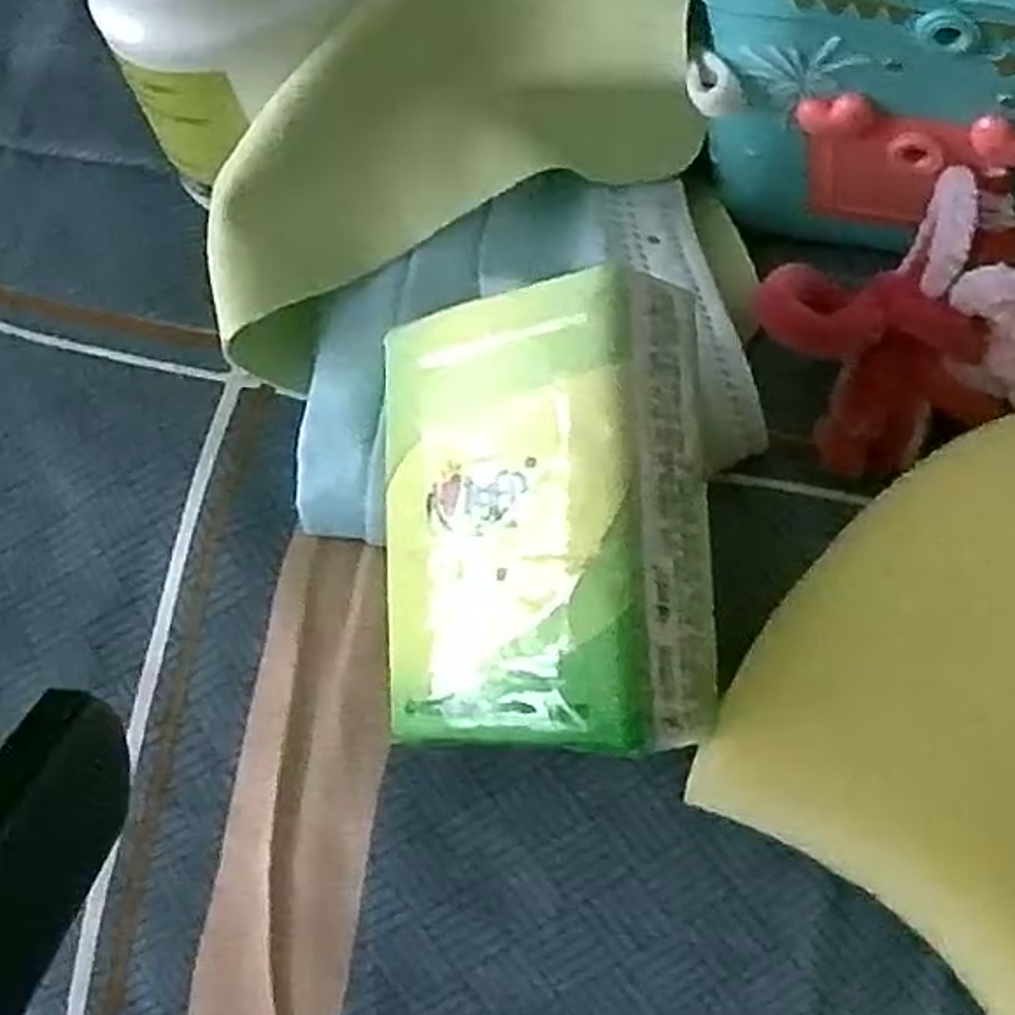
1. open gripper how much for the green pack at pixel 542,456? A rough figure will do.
5 cm
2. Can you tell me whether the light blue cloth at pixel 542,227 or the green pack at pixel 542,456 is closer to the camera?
The green pack
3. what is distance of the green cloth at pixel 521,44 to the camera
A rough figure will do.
18 cm
